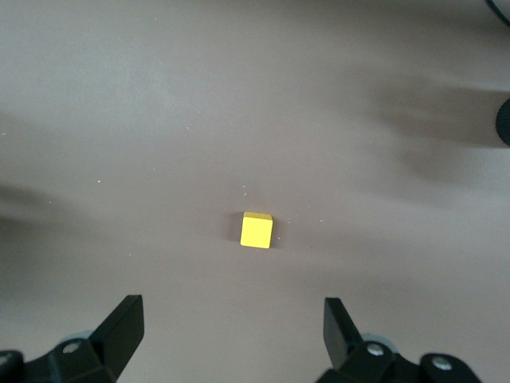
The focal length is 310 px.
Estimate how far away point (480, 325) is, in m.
0.59
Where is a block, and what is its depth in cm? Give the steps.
Pixel: (256, 230)
Edges: (240, 228), (271, 232)
Apparent span = sqrt((271 - 240)**2 + (232 - 228)**2) = 31 px
Physical span ~ 5.3 cm
Depth = focal length * physical span / apparent span = 310 * 5.3 / 31 = 53.0 cm
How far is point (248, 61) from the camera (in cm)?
53.2
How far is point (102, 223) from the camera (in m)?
0.58
